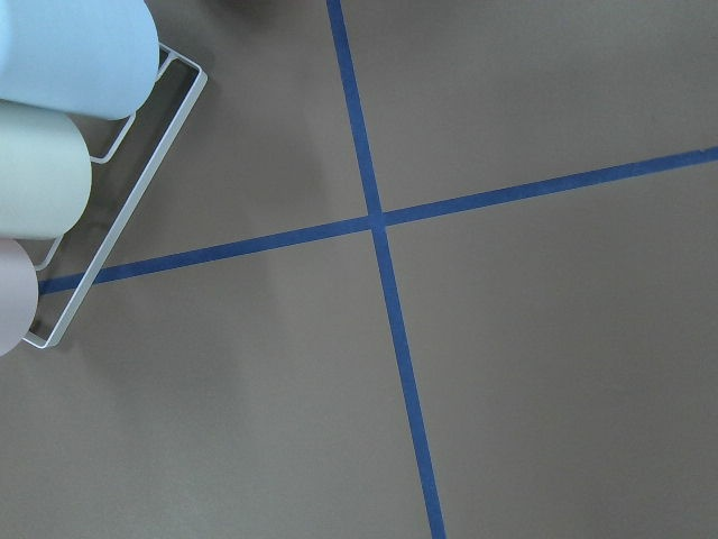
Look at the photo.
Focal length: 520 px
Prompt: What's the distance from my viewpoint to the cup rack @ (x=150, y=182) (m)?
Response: 0.373 meters.

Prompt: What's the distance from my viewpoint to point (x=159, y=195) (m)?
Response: 0.373 meters.

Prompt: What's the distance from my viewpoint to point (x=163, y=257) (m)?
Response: 0.372 meters.

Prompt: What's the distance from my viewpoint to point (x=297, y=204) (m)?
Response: 0.372 meters.

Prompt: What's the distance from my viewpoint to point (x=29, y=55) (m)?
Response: 0.226 meters.

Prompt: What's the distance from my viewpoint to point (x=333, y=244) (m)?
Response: 0.371 meters.

